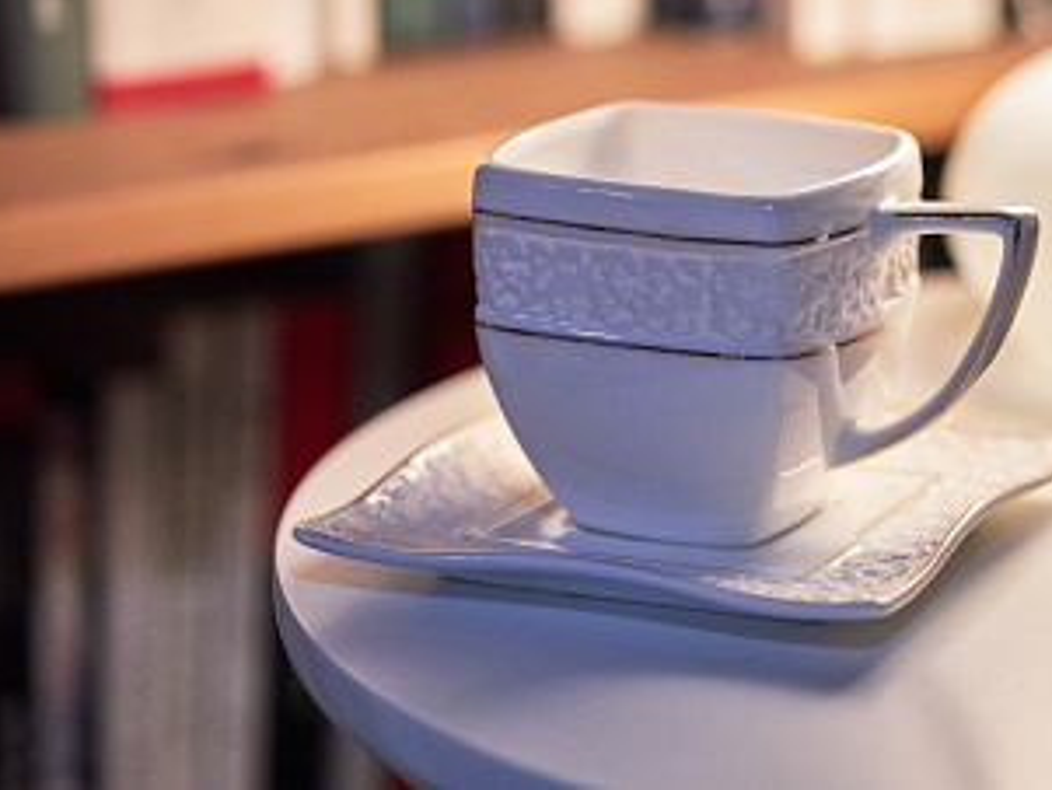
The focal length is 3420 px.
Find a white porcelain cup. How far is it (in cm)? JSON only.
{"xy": [714, 305], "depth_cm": 66.6}
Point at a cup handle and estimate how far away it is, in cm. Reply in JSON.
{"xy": [994, 316], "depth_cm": 69.7}
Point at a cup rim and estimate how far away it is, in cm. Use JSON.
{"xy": [700, 204], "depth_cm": 66.3}
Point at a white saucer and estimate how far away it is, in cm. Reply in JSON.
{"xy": [770, 578], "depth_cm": 67.7}
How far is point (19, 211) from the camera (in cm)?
89.7
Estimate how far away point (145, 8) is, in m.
1.03
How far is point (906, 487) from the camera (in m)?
0.73
